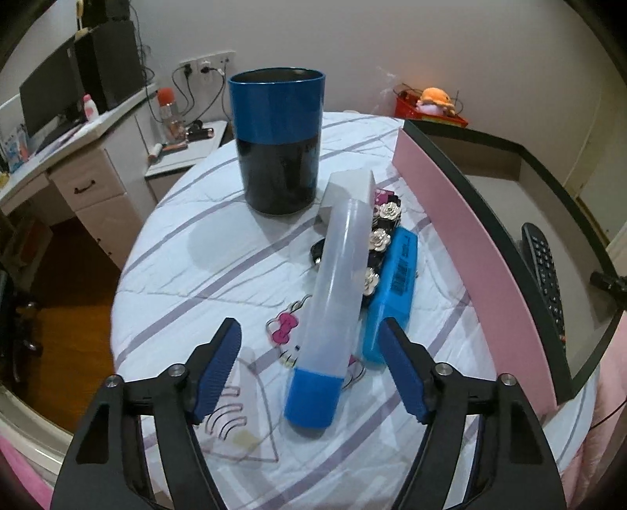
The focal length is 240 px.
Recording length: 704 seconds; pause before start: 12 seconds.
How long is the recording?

The recording is 704 seconds long.

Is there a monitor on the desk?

Yes, there is a monitor on the desk.

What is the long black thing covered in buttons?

It is a remote control.

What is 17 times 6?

17 times 6 is 102.

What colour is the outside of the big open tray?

The outside of the tray is pink.

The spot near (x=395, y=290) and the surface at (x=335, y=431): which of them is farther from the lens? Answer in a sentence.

The spot near (x=395, y=290) is deeper.

